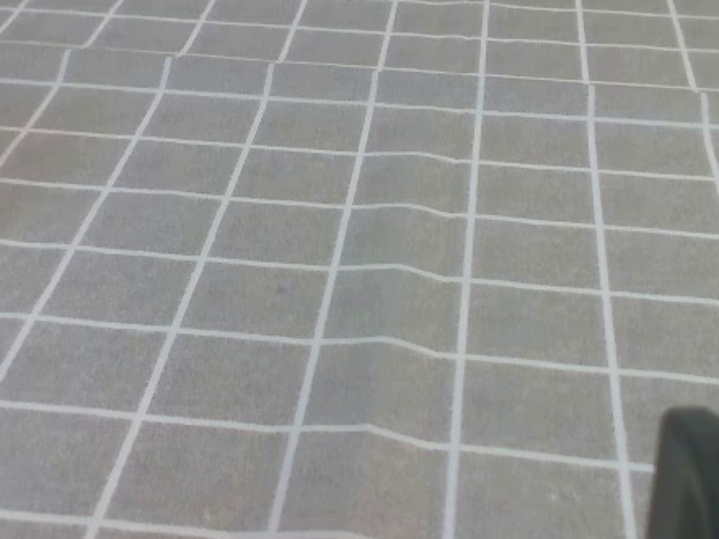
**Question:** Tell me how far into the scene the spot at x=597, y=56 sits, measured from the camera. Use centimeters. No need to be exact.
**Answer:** Roughly 50 centimeters

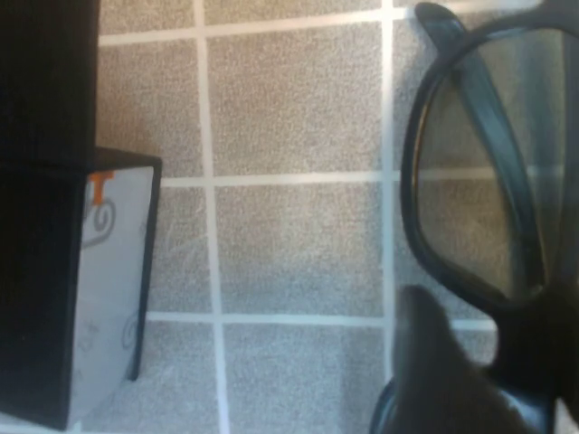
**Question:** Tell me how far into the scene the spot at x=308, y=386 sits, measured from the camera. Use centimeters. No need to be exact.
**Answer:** Roughly 16 centimeters

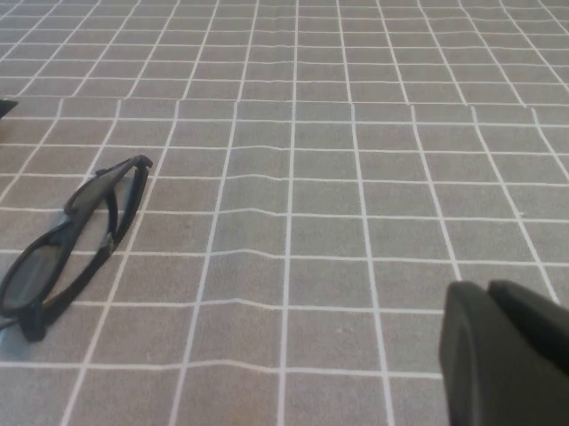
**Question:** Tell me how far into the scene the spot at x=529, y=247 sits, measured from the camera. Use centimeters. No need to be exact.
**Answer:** Roughly 34 centimeters

